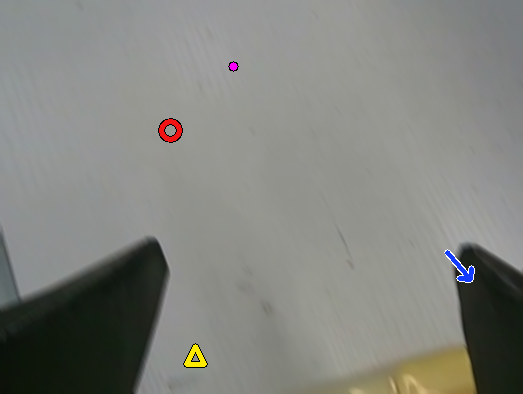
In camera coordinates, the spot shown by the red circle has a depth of 31.2 centimeters.
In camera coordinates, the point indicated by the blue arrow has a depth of 13.4 centimeters.
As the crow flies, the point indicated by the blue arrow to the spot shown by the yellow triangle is 17.1 centimeters.
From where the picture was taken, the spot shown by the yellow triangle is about 27.3 centimeters away.
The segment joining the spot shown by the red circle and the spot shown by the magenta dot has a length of 5.2 centimeters.
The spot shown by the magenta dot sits 32.6 centimeters from the camera.
